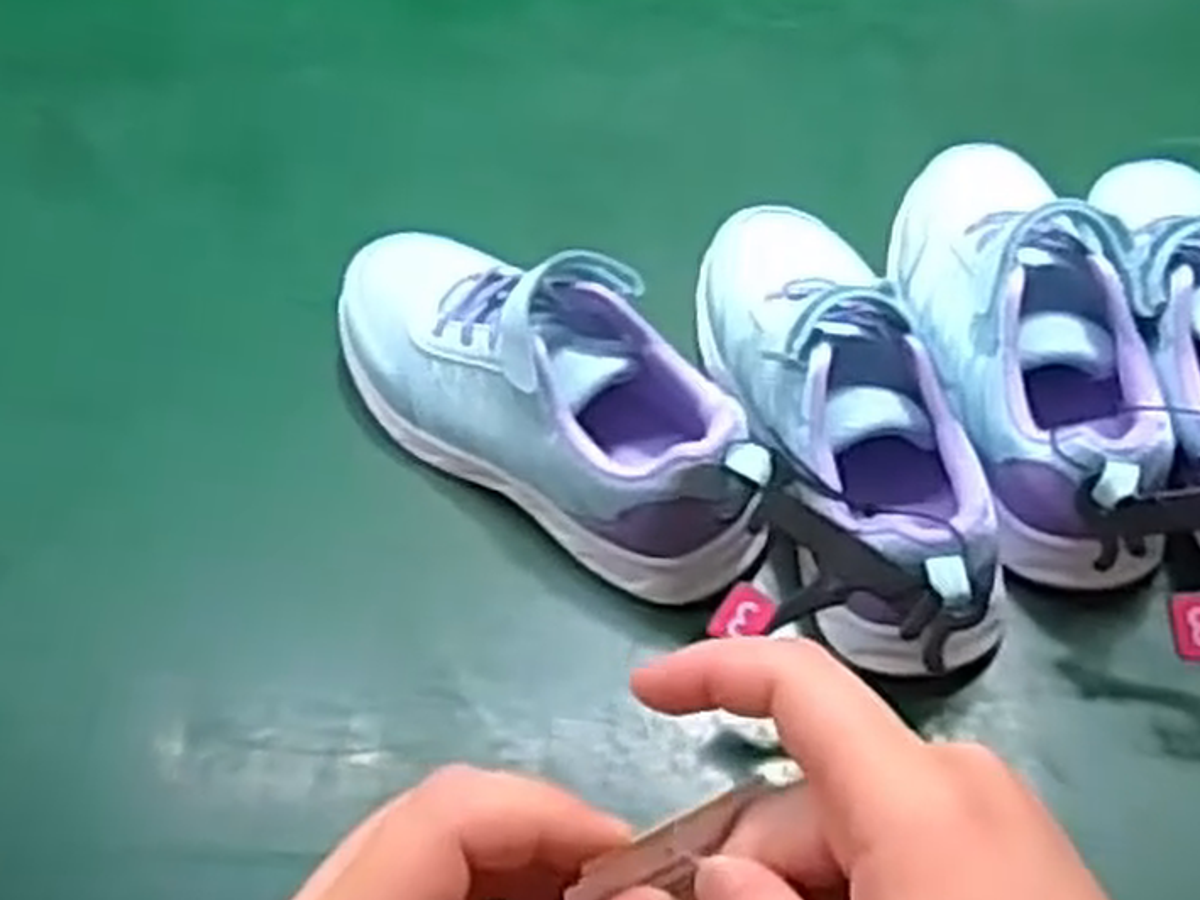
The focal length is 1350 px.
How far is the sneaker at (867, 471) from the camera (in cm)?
57.1
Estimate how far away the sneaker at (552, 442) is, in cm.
58.6
